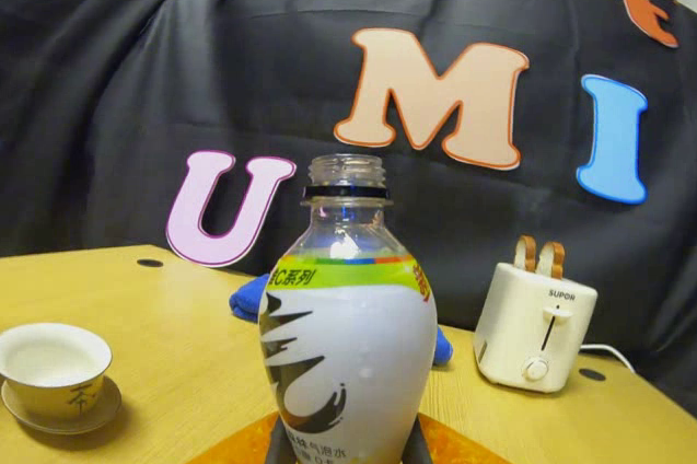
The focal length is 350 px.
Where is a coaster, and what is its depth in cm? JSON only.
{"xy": [109, 401], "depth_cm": 18.0}
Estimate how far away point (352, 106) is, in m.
0.684
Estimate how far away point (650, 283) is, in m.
0.576
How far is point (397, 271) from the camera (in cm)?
11.2
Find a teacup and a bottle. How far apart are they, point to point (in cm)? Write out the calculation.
Teacup: pixel (60, 355), depth ≈ 18.3 cm
Bottle: pixel (347, 313), depth ≈ 10.2 cm
Offset across the image ≈ 22.1 cm
Depth offset = 18.3 − 10.2 = 8.1 cm
Total distance = √(offset across the image² + depth offset²) = √(22.1² + 8.1²) = 23.5 cm
